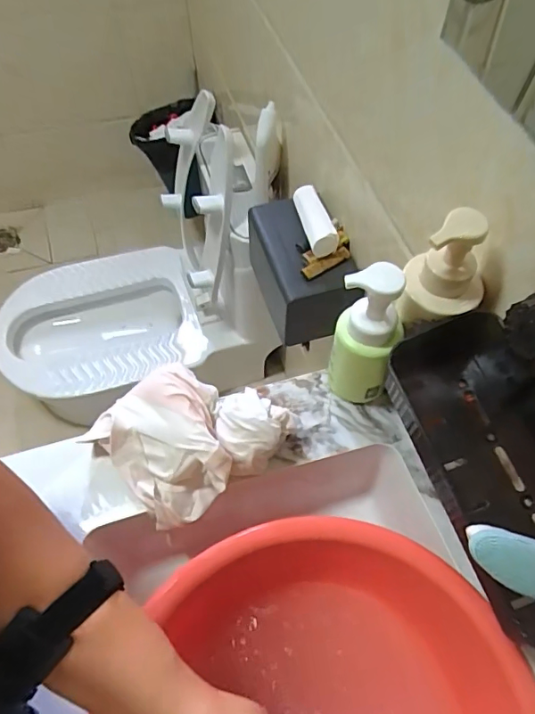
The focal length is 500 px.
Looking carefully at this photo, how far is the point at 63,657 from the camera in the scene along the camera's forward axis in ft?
0.94

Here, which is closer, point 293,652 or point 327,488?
point 293,652

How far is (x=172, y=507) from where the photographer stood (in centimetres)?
47.6

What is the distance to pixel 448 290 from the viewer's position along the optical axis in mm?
444

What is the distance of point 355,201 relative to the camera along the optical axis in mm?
726

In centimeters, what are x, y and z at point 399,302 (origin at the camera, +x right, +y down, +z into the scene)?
(12.6, -5.1, 46.8)

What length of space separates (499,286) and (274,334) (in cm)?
89.0

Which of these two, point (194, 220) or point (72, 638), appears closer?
point (72, 638)

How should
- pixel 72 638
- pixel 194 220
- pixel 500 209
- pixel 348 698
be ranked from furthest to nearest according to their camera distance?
pixel 194 220 → pixel 348 698 → pixel 500 209 → pixel 72 638

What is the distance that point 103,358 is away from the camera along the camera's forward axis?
1.30m

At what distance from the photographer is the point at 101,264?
147.8 cm

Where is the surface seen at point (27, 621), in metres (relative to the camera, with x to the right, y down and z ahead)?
(-0.136, 0.151, 0.285)

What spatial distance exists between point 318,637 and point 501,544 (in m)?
0.24

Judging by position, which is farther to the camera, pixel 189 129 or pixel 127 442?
pixel 189 129

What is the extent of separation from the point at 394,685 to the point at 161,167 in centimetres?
163.6

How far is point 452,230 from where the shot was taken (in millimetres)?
391

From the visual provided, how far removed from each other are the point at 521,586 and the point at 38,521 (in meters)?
0.33

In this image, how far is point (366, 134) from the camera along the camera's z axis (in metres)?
0.63

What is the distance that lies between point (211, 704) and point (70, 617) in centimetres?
10.0

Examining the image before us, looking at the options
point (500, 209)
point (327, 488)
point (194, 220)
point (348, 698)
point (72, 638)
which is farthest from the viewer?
point (194, 220)

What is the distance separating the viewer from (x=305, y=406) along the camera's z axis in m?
0.54

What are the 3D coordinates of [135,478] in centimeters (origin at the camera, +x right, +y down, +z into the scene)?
(-12.4, 11.6, 47.9)

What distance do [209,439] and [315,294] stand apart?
13.20 inches
